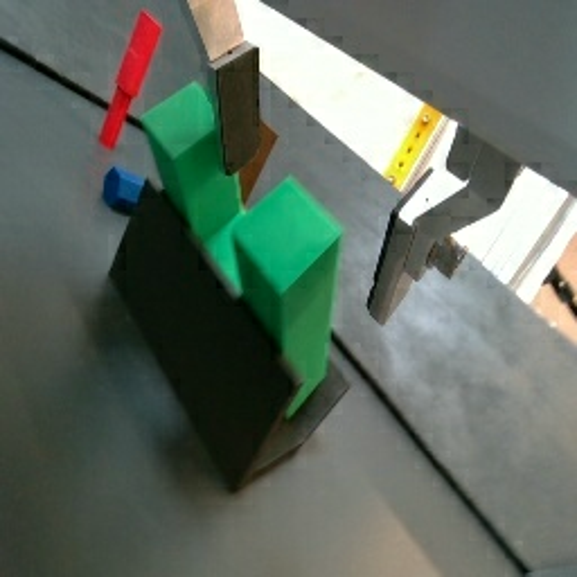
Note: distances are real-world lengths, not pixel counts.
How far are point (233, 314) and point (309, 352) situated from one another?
38 mm

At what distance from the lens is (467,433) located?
33.0 centimetres

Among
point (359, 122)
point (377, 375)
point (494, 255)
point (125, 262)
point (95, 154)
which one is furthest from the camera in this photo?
point (359, 122)

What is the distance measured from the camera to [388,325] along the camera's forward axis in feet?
1.25

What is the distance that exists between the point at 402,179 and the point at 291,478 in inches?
17.01

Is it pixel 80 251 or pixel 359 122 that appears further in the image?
pixel 359 122

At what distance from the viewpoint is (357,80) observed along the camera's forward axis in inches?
22.87

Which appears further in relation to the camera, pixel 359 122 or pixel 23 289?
pixel 359 122

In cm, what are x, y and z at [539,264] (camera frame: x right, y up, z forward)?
(32.4, 2.5, 43.9)

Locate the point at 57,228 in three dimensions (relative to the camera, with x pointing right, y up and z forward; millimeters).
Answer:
(-127, 27, 198)

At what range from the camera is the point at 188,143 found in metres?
0.16

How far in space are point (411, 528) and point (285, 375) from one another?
0.15m

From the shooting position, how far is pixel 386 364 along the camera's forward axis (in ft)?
1.18

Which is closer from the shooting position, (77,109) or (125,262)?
(125,262)

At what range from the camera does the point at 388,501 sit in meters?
0.23

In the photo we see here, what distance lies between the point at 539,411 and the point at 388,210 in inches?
9.15

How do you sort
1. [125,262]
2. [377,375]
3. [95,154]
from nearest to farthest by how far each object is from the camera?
1. [125,262]
2. [95,154]
3. [377,375]

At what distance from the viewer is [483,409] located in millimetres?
341

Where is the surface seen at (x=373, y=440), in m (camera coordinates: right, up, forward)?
(0.071, -0.088, 0.275)

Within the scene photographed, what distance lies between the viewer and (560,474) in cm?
31.5

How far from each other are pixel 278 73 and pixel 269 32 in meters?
0.06

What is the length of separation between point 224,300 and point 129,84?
0.821 ft

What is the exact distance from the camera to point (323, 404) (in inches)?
8.06
